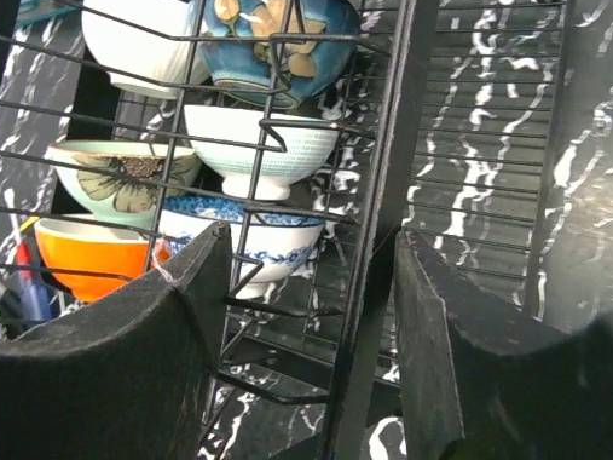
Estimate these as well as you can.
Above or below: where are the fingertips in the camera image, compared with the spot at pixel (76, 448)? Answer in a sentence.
The fingertips appear above the spot at pixel (76, 448) in the camera image.
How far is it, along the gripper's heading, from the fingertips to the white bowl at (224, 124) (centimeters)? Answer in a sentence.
Projected onto the approach axis, the distance from the fingertips to the white bowl at (224, 124) comes to 15.8 cm.
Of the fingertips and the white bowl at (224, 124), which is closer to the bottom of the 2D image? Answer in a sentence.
The fingertips are closer to the bottom edge than the white bowl at (224, 124).
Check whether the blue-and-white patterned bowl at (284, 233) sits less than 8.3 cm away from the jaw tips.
No
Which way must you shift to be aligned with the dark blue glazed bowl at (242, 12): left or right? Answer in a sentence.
In this image, the dark blue glazed bowl at (242, 12) sits on the gripper's left.
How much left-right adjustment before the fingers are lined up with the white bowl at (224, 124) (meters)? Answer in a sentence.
Laterally, the white bowl at (224, 124) lies away from the gripper tips by 0.064 m to the left.
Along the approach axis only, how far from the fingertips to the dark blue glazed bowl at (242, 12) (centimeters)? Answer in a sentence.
In the gripper's forward direction, the gap from the tips to the dark blue glazed bowl at (242, 12) measures 20.3 cm.
